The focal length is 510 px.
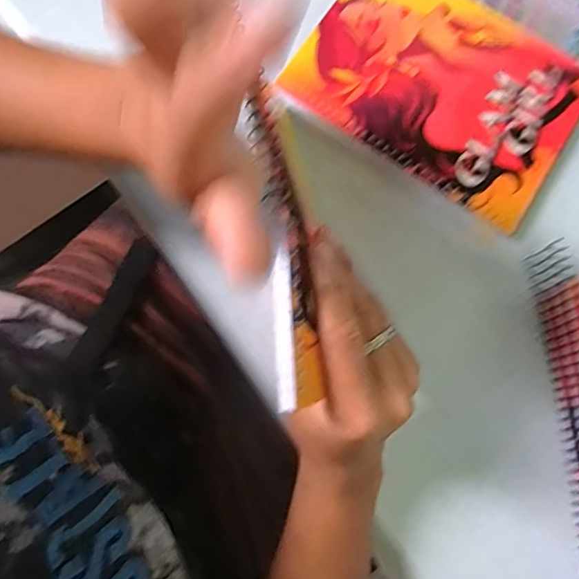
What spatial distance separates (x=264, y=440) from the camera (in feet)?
1.510

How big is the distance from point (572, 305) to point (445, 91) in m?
0.171

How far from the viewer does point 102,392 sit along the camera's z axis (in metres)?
0.411

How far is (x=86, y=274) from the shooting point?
48.0 cm

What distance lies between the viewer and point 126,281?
469 millimetres

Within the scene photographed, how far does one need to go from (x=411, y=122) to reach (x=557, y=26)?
0.129m

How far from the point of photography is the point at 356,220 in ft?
1.154

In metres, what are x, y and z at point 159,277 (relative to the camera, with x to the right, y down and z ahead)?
(-0.123, -0.013, 0.481)

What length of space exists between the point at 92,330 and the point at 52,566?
8.89 inches

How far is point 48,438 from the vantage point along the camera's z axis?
0.878ft

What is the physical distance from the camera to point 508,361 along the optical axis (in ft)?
1.138

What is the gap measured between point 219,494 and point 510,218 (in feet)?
1.029

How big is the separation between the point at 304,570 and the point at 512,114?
1.062 ft

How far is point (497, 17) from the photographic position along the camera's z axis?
14.30 inches

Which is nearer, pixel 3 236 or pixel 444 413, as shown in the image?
pixel 444 413

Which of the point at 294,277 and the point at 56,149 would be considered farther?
the point at 56,149

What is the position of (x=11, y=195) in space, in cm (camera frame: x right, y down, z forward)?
(-31.4, -10.8, 56.5)

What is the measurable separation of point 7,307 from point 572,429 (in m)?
0.442

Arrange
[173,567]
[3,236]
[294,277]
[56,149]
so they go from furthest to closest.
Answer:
[3,236]
[173,567]
[56,149]
[294,277]

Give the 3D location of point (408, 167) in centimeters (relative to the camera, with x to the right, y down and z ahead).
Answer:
(8.4, -8.8, 35.1)

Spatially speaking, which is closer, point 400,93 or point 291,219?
point 291,219

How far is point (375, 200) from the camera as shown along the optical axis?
351 mm

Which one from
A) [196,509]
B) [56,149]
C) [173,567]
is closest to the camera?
[56,149]
